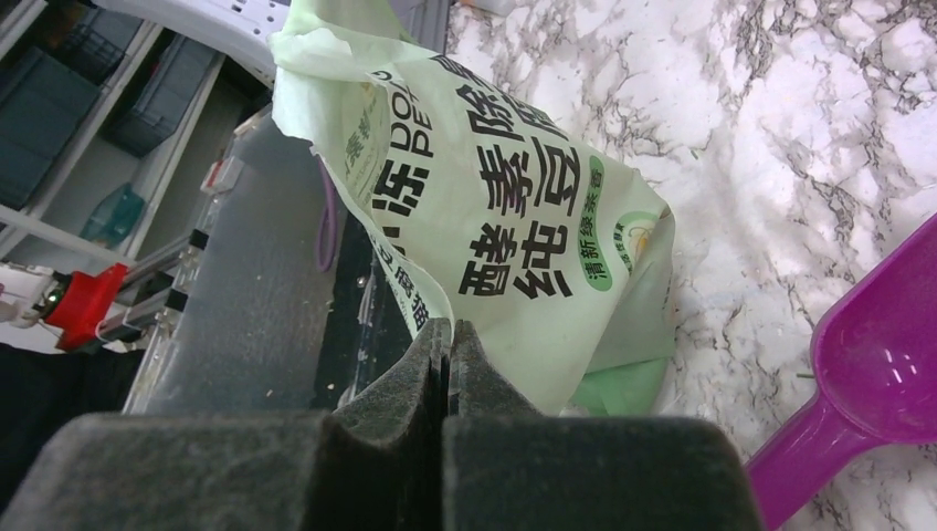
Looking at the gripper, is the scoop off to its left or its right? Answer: Right
